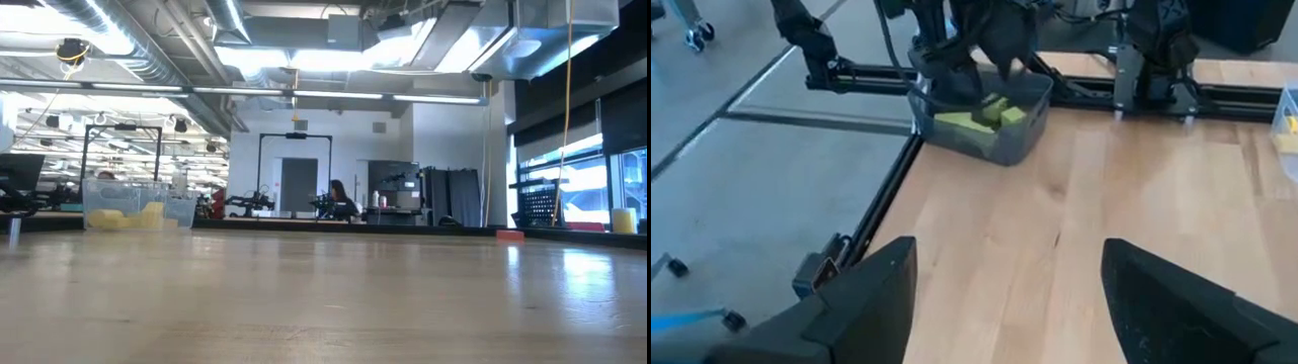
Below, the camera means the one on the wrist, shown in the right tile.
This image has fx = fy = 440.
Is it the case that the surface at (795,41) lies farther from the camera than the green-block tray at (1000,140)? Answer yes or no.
Yes.

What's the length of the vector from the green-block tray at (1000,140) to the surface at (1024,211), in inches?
4.4 inches.

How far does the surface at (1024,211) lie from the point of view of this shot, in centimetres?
59.3 centimetres.

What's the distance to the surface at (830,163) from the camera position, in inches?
73.6 inches.

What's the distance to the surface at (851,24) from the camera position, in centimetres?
278.6 centimetres.

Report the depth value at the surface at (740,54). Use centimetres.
267.5 centimetres.

